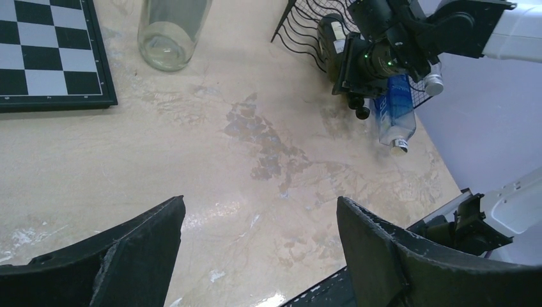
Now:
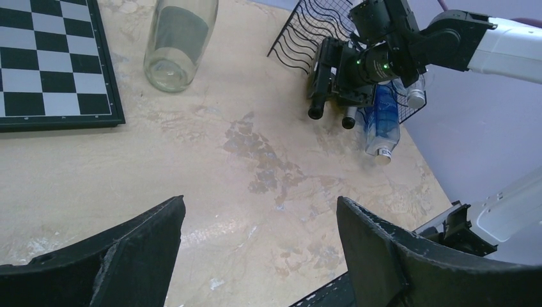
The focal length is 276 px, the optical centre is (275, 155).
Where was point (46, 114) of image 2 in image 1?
[30, 93]
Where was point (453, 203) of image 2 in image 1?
[462, 191]
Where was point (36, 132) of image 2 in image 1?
[19, 113]
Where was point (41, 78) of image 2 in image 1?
[23, 53]
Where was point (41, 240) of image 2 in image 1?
[27, 230]
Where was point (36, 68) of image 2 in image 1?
[17, 42]
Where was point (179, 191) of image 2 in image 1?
[177, 179]
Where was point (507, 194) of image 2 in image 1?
[528, 184]
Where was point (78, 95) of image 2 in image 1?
[65, 73]
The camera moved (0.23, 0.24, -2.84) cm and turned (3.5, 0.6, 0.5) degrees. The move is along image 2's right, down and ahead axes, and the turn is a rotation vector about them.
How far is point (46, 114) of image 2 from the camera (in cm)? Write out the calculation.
In image 1: (30, 93)
Lens distortion: small
Corrected for the turn = (30, 93) rotated by (-3.5, -0.6, -0.5) degrees = (27, 112)
Shift in x = 27 - 46 = -19 px
Pixels from centre = 27 - 275 = -248 px
Depth = (focal length * move right - pixels from centre * move ahead) / shift = (276 * 0.23 - (-248) * (-2.84)) / (-19) = (63.48 - 704.32) / (-19) = -640.84 / (-19) = 33.7 cm
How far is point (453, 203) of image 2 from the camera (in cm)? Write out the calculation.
In image 1: (462, 191)
Lens distortion: small
Corrected for the turn = (462, 191) rotated by (-3.5, -0.6, -0.5) degrees = (460, 206)
Shift in x = 460 - 453 = 7 px, too small to triangulate
Depth ≈ 78.4 cm
